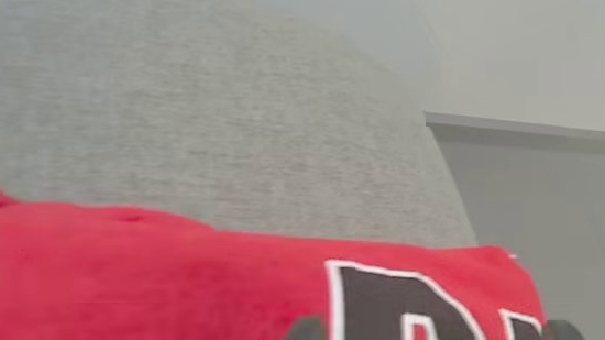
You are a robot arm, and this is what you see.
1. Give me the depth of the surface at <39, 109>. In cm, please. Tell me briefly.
The camera is 22.6 centimetres from the surface at <39, 109>.
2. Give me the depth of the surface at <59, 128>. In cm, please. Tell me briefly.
The camera is 22.1 centimetres from the surface at <59, 128>.
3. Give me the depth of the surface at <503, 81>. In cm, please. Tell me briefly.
The camera is 70.7 centimetres from the surface at <503, 81>.
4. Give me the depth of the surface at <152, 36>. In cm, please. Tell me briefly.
The camera is 27.6 centimetres from the surface at <152, 36>.
